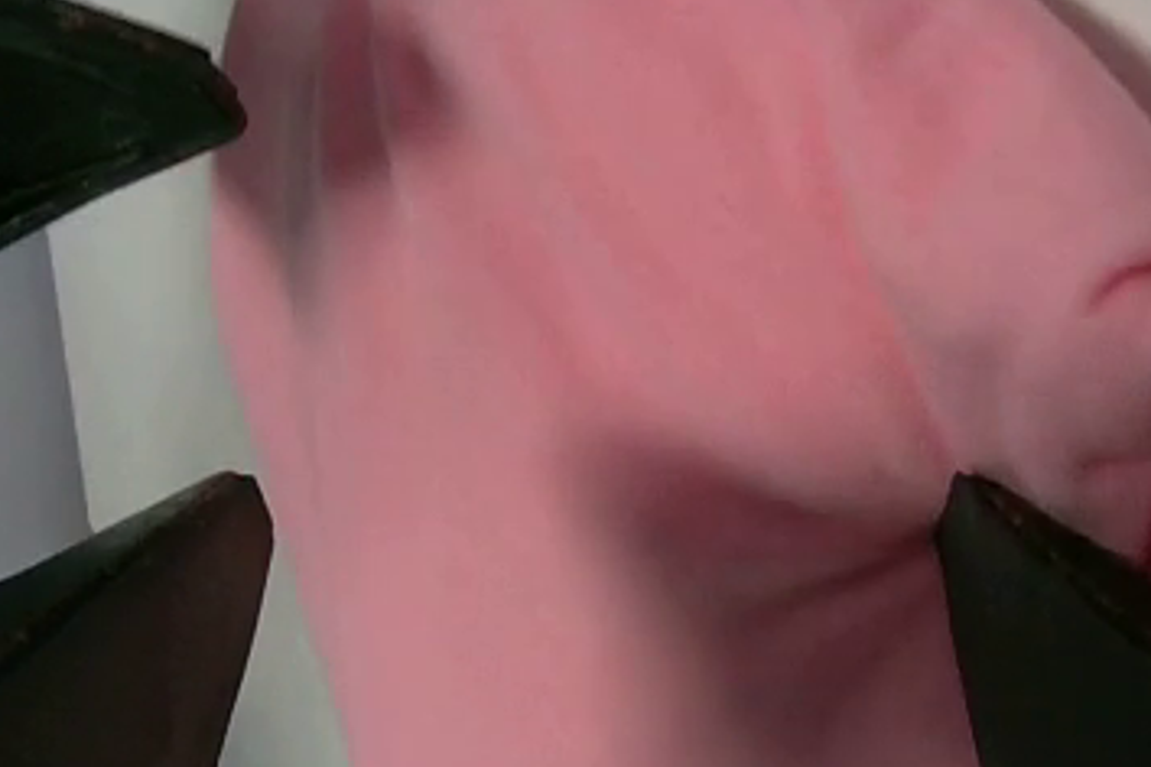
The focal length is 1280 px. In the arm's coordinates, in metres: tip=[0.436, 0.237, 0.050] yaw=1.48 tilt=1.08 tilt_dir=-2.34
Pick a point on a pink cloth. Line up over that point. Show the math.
Pink cloth: pixel (677, 212)
Going straight down, the gripper lands at: (762, 464)
Offset right in the image ≈ -0.020 m
Offset up in the image ≈ 0.029 m
Image right, in the arm's axes = (cos(yaw), sin(yaw)) = (cos(1.48), sin(1.48)) = (0.091, 0.996)
Image up, in the arm's axes = (-sin(yaw), cos(yaw)) = (-0.996, 0.091)
Move = offset right × image right + offset up × image up = -0.020 × (0.091, 0.996) + 0.029 × (-0.996, 0.091) = (-0.031, -0.017) m
Goal = tip + move = (0.436, 0.237) + (-0.031, -0.017) = (0.405, 0.220) m
Length of the move = √((-0.031)² + (-0.017)²) = 0.035 m
Lined up before the move (within 0.02 m)? 0.035 ≥ 0.02, so no
